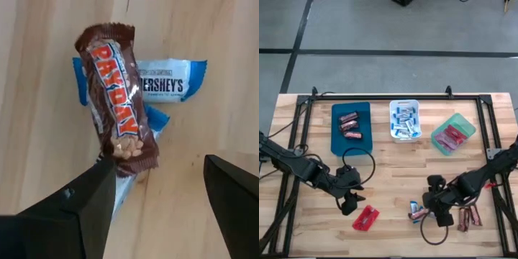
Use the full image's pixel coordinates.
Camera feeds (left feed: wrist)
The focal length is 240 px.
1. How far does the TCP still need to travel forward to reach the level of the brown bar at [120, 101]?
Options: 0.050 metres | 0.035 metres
0.035 metres
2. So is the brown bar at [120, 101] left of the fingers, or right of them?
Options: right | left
left
